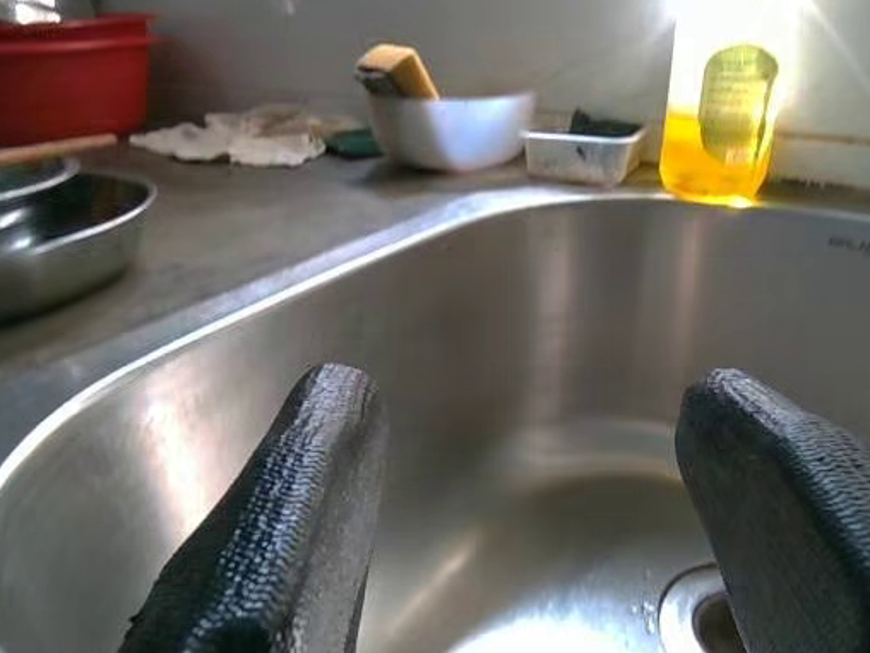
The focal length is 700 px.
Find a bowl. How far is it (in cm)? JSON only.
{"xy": [458, 134], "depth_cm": 48.0}
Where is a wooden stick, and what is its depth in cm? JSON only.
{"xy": [19, 155], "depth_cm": 32.4}
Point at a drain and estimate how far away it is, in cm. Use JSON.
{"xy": [704, 648], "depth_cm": 37.7}
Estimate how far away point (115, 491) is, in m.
0.23
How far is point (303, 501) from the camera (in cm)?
6.6
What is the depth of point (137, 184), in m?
0.35
